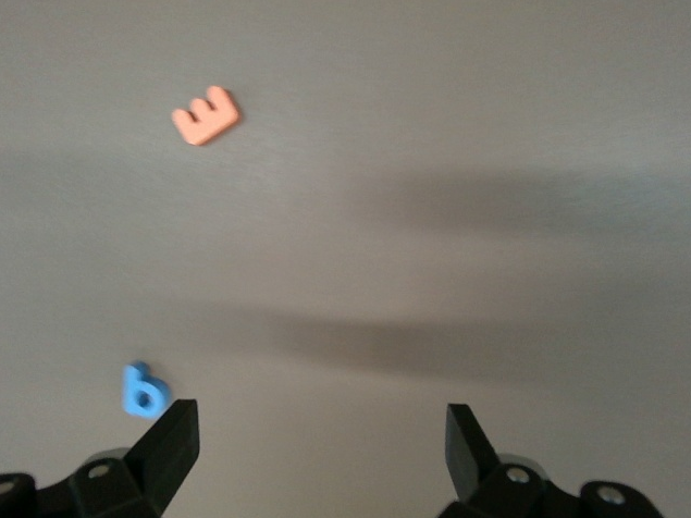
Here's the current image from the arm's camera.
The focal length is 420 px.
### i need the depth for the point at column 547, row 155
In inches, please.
around 8.7 in

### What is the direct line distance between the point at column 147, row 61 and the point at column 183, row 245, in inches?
around 4.1 in

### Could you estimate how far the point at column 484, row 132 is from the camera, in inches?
around 8.7 in

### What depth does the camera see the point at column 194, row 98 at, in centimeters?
around 23.4 cm

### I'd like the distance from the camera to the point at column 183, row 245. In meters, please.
around 0.250 m

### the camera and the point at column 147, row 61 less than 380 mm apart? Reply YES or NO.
YES

